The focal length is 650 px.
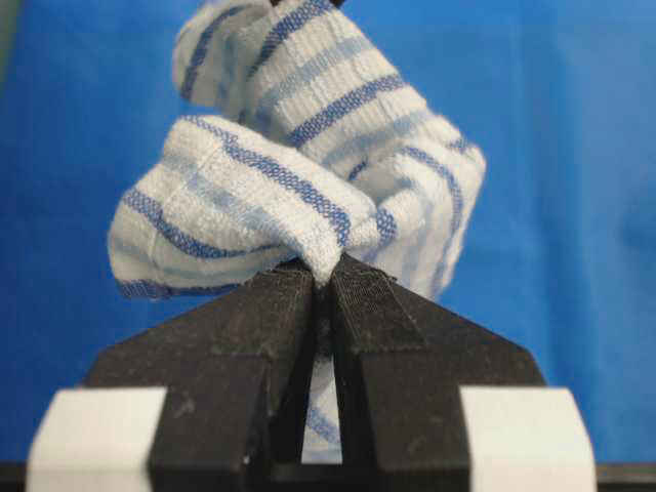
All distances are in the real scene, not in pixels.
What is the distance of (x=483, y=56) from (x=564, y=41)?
0.066 m

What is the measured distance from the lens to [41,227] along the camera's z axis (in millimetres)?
481

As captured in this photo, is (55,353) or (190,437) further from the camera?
(55,353)

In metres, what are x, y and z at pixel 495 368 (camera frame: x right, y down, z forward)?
(0.024, 0.017, 0.089)

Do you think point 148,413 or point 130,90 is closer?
point 148,413

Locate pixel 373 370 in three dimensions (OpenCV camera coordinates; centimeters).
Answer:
(0.8, 1.8, 9.0)

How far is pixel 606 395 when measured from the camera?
16.01 inches

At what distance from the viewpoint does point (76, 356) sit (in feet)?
1.432

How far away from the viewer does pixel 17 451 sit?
41.3 cm

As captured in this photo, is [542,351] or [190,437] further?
[542,351]

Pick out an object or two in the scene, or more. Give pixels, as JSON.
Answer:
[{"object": "striped cloth", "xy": [309, 165]}]

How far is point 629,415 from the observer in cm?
40.1

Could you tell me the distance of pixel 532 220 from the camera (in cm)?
45.8

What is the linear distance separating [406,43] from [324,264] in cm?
42.7

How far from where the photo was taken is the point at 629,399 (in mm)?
405

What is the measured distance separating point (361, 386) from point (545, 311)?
370 mm

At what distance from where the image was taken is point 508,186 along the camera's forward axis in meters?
0.469

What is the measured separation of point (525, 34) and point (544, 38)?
0.015m
